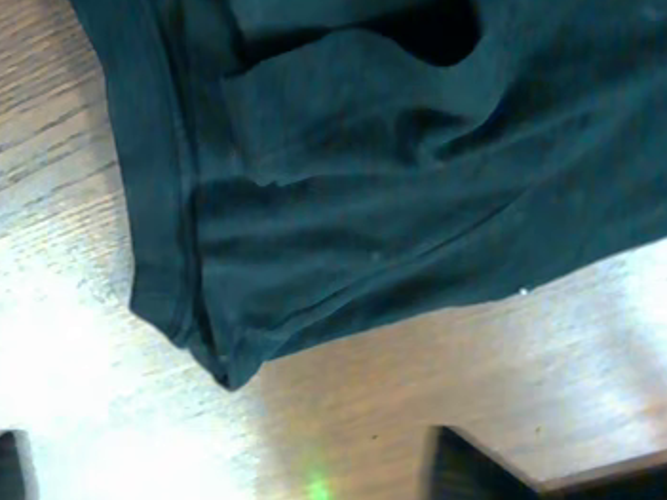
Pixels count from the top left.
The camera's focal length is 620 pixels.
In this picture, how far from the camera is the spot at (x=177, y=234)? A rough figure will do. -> ~20 cm
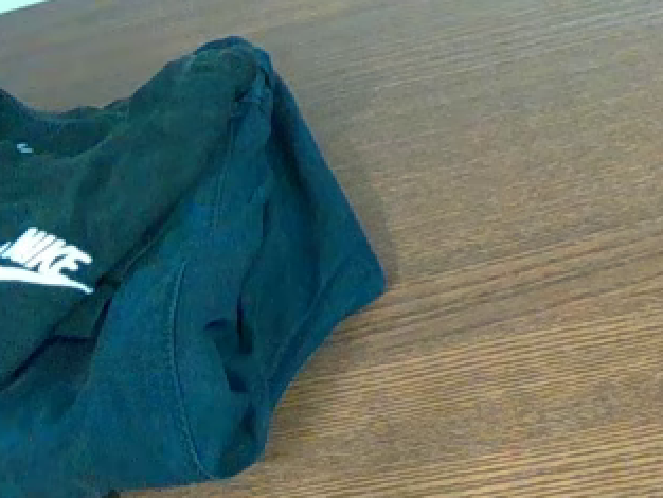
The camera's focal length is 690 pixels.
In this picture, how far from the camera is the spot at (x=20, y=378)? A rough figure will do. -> ~26 cm
